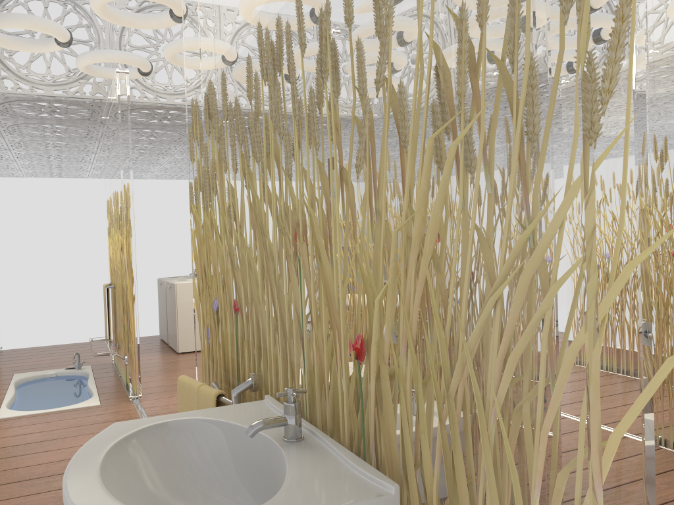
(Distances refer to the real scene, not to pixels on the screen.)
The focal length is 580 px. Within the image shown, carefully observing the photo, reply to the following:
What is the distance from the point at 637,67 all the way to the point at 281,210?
0.81 meters

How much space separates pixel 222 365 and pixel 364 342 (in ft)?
3.20

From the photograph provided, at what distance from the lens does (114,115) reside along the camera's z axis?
482 centimetres

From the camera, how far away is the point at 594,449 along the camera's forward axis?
54 centimetres

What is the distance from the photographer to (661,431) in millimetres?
3197

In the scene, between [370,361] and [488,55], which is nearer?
[488,55]

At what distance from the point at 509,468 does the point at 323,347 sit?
0.50 meters

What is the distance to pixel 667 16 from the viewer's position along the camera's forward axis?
3075 millimetres

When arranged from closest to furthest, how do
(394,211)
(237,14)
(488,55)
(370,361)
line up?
(488,55)
(394,211)
(370,361)
(237,14)

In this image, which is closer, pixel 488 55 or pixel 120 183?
pixel 488 55

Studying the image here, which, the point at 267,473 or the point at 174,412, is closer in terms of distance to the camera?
the point at 267,473

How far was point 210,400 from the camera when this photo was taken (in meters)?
1.54

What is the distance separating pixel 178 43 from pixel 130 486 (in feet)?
16.3

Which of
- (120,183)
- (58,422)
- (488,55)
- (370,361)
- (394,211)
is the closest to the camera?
(488,55)

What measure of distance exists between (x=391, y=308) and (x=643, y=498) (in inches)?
15.4

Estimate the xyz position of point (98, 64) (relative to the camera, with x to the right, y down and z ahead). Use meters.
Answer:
(-2.56, -2.03, 6.27)

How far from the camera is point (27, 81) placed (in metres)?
5.99

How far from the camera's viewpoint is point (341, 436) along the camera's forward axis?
40.3 inches

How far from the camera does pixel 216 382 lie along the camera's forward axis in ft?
6.13

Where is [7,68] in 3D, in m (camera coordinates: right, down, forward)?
(-3.34, -1.87, 5.91)

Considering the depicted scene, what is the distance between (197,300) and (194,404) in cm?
53

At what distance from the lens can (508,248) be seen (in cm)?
62

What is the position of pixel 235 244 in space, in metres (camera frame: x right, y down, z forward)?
(-0.28, -0.02, 1.60)
